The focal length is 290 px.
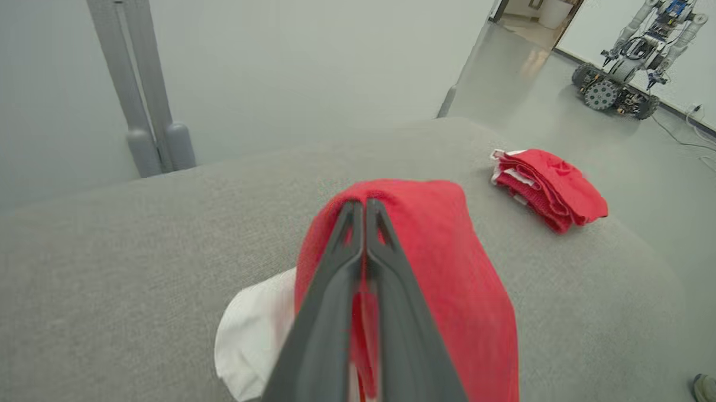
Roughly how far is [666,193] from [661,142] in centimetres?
99.0

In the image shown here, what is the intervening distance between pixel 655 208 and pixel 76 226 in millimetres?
2336

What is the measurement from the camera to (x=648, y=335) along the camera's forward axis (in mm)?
326

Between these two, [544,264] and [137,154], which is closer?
[544,264]

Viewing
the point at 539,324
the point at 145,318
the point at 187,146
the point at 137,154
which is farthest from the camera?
the point at 187,146

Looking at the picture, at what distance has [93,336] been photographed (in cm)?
19.0

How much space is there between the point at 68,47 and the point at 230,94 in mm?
254

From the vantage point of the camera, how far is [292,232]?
0.948 ft

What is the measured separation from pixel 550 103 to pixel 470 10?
190.8 centimetres

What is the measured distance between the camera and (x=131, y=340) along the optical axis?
19.4 cm

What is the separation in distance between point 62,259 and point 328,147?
0.307 metres

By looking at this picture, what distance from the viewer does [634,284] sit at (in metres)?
0.376

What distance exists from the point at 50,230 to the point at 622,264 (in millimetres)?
659

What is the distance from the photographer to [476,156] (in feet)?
1.595

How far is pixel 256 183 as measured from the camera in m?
0.333

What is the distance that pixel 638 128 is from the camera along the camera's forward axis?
2.396 metres

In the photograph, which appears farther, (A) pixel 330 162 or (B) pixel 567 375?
(A) pixel 330 162

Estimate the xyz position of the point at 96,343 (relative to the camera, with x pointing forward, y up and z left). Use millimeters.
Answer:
(188, -98, 178)

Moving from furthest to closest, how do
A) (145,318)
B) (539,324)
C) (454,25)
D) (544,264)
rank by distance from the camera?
1. (454,25)
2. (544,264)
3. (539,324)
4. (145,318)

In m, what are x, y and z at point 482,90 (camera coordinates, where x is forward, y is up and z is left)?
(2.138, 0.835, -0.937)

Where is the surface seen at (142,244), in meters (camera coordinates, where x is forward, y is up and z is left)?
(0.247, -0.038, 0.188)

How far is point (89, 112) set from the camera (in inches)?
18.12

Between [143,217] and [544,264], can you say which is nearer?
[143,217]
